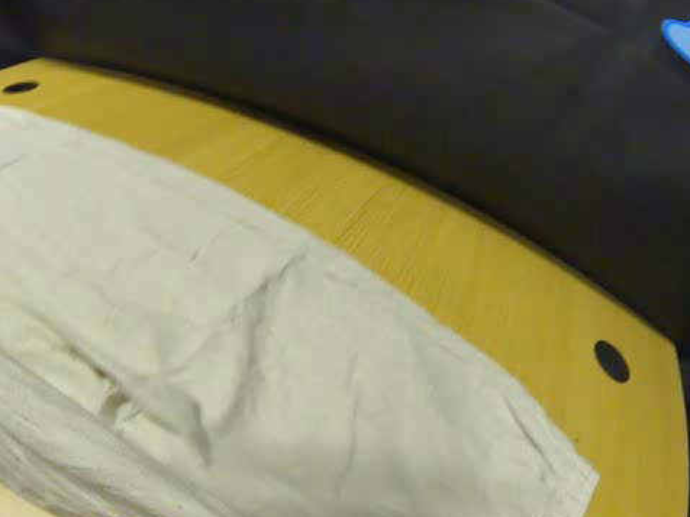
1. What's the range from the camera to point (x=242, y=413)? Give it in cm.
Around 22.7 centimetres.
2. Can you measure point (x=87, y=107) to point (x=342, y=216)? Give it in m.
Close to 0.341 metres.
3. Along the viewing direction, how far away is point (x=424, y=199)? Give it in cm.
Roughly 51.3 centimetres.
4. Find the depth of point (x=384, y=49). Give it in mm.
Approximately 415 millimetres.
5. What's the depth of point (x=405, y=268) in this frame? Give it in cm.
Maybe 40.7 centimetres.
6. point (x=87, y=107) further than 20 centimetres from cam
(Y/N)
Y.
